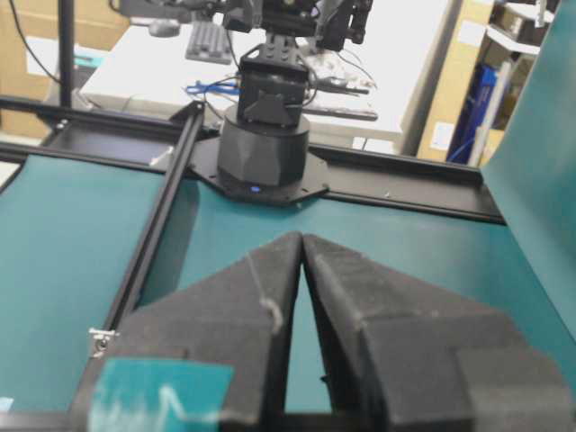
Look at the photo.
the point at [401, 61] depth estimate: 2.5 m
Euclidean distance the point at [503, 305] to the point at [149, 23]: 1.7 m
the point at [90, 295] range from camera: 0.6 m
the point at [423, 112] behind the point at [503, 305] (depth): 2.0 m
the point at [149, 23] depth from viewpoint: 2.0 m
more distant: the point at [338, 122] or the point at [423, 94]: the point at [423, 94]
dist the point at [338, 122] to the point at [423, 112]: 1.4 m
